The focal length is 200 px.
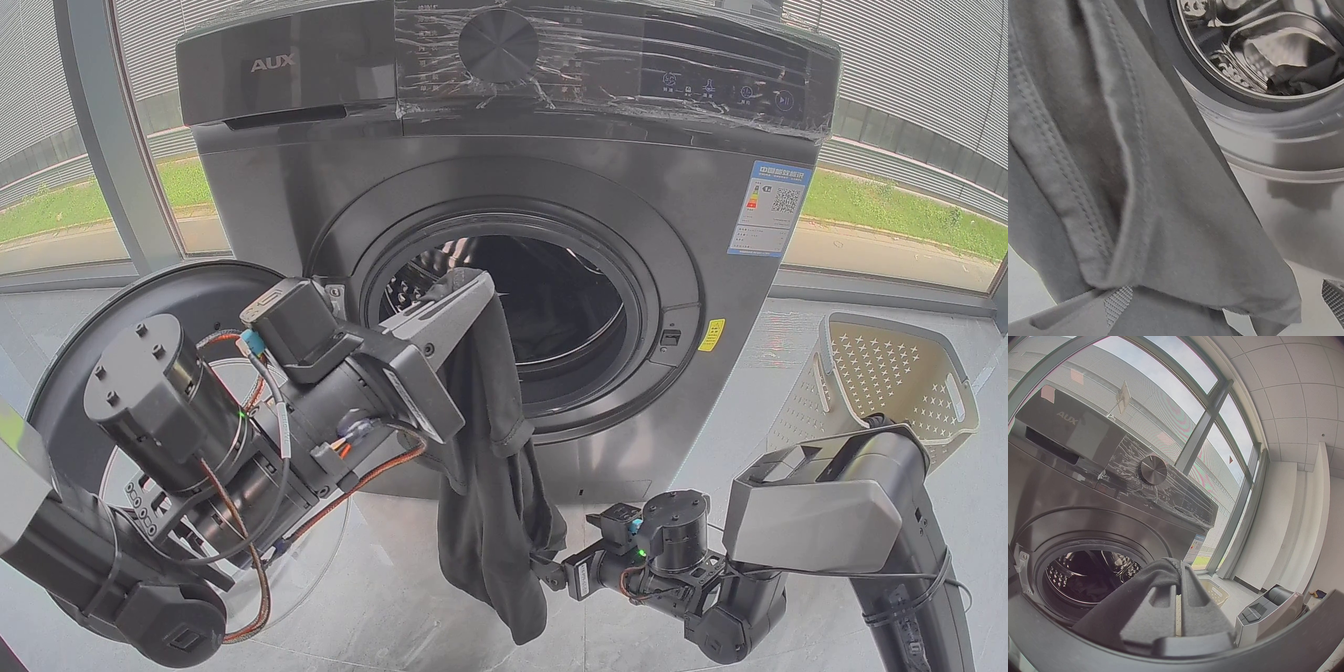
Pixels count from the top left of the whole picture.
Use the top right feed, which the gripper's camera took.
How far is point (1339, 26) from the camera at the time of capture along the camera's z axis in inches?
10.24

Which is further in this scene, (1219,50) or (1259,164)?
(1219,50)

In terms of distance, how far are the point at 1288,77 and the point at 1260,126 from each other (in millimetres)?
121

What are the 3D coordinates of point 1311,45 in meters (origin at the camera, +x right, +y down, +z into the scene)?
(0.273, -0.271, 0.332)

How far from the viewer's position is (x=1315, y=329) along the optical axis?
21.9 cm

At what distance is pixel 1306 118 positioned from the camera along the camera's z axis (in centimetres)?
17.7

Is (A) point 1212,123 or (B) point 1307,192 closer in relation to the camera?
(B) point 1307,192

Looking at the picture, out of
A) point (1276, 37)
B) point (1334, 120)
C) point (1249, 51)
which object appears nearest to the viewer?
point (1334, 120)

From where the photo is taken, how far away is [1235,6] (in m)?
0.409

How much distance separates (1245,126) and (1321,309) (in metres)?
0.336

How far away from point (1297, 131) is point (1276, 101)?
0.083 metres

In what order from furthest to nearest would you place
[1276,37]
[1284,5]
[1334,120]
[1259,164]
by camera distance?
1. [1276,37]
2. [1284,5]
3. [1259,164]
4. [1334,120]

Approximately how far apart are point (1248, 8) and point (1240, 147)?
0.373m

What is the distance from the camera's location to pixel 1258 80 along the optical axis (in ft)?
1.582

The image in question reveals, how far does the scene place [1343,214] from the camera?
19.5cm

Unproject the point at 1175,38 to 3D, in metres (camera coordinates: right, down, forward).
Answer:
(-0.008, -0.197, 0.283)

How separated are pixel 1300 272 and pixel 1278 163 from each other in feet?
0.810

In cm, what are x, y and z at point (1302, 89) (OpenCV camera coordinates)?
(17.2, -11.5, 23.9)

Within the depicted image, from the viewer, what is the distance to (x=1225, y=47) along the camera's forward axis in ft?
1.570

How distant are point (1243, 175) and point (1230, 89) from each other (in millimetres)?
135

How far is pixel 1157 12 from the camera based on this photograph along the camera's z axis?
0.839 feet

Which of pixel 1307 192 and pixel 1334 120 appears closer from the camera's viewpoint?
pixel 1334 120

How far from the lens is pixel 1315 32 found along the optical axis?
30.5 centimetres
